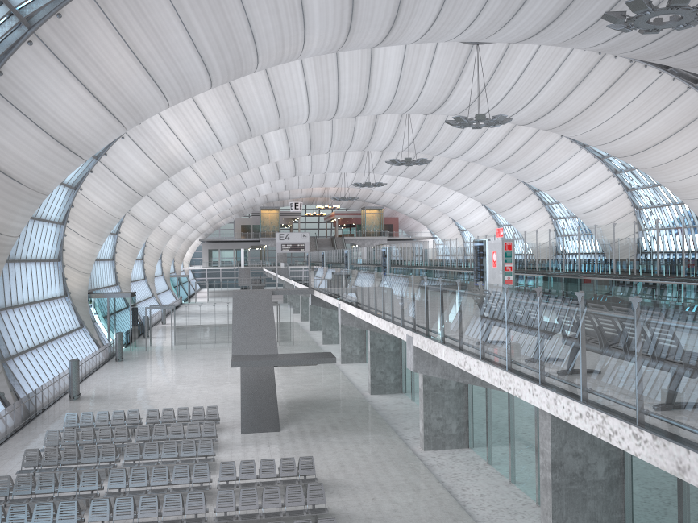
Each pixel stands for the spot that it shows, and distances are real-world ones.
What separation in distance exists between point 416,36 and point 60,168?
653 inches

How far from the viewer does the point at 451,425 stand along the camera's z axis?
24006 mm

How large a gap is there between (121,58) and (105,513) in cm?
1602

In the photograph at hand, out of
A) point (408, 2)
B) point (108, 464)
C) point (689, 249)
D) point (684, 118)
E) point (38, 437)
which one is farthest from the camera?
point (684, 118)

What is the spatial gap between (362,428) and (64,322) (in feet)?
78.5

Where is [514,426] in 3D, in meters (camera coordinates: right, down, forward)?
(4.67, 4.65, 20.07)

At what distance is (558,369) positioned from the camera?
7.25 metres

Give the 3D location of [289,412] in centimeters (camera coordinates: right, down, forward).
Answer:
(-245, 625, 2986)

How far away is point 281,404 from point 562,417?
25.3m

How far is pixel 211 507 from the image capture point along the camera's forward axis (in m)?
18.7

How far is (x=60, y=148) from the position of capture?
91.2 ft

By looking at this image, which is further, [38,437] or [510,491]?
[38,437]

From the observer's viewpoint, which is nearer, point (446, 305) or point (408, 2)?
point (446, 305)

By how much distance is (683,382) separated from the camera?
516 centimetres

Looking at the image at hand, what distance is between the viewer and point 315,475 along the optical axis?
19.8 m

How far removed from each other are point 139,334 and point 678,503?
1725 inches

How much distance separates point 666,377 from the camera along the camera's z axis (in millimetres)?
5368

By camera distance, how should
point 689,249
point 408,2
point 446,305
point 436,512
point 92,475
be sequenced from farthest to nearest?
point 408,2, point 92,475, point 436,512, point 689,249, point 446,305

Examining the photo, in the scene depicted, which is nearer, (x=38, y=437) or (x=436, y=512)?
(x=436, y=512)

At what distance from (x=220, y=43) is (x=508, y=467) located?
61.0 feet

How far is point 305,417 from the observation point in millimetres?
28761

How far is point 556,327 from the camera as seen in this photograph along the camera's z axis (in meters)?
7.27

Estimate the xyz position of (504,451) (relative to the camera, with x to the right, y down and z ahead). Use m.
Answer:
(4.56, 5.58, 20.92)
